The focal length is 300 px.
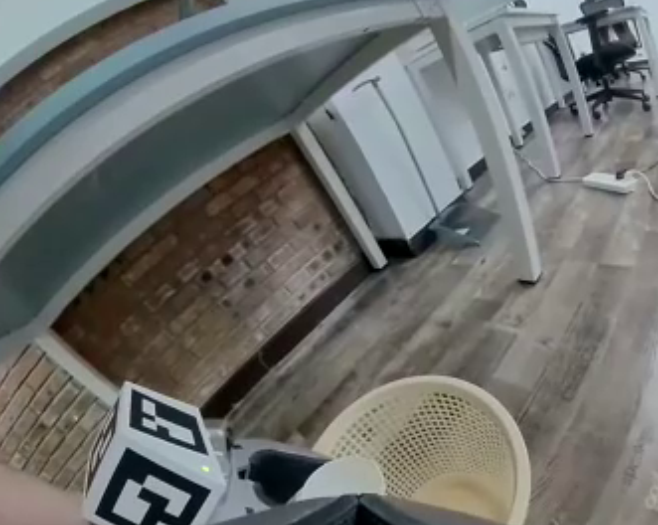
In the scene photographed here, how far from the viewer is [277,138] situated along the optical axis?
1.213 meters

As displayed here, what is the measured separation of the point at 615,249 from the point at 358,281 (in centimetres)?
98.7

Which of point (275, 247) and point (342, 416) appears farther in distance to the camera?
point (275, 247)

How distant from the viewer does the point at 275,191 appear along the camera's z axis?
1204 mm

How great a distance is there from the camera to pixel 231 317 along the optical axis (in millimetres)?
1110

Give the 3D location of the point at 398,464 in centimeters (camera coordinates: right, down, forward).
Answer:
(9.9, 28.7, 35.3)

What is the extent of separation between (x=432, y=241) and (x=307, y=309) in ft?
2.064

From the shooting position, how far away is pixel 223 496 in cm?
14.4

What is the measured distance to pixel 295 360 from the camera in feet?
3.644

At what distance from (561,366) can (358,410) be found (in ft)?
1.491

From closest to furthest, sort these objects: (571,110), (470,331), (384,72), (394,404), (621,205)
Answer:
(394,404) → (470,331) → (621,205) → (384,72) → (571,110)

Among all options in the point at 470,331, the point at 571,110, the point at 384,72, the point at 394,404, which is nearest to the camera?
the point at 394,404

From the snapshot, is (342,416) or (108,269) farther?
(108,269)

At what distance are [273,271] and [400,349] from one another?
23.87 inches

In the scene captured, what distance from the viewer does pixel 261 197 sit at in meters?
1.177

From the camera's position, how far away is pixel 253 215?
116.2 centimetres

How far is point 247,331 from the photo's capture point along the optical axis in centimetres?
113.4

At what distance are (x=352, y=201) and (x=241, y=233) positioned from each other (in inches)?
18.98

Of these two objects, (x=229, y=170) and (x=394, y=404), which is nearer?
(x=394, y=404)

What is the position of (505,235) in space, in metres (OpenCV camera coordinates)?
(0.653, -0.129, 1.030)

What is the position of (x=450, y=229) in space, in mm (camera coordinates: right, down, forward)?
(488, -149, 1185)

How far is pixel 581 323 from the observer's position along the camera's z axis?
21.16 inches

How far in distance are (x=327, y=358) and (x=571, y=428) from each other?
0.777m
